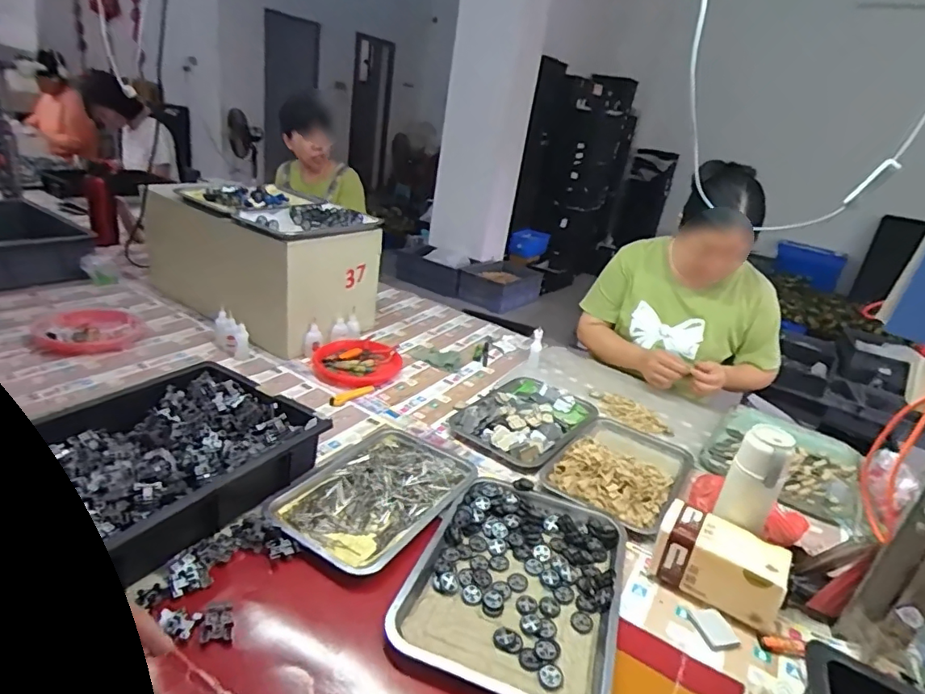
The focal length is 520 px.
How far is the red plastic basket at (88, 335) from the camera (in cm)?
115.7
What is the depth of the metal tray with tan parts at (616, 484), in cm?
95.3
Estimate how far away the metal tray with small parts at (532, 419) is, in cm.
106.7
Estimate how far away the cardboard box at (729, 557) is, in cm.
71.3
